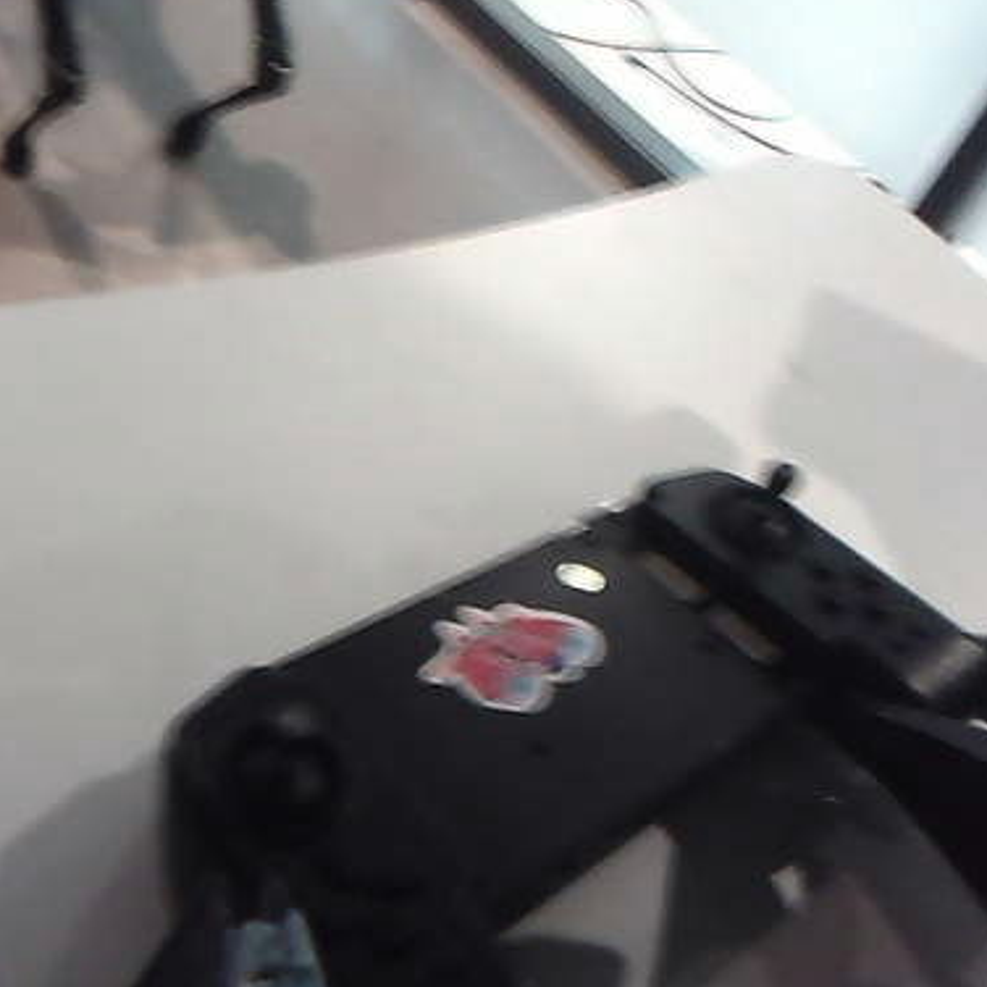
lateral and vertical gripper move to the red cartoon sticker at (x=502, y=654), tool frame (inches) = 1.9 right, 5.0 down
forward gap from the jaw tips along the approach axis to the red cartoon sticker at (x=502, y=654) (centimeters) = 19.2
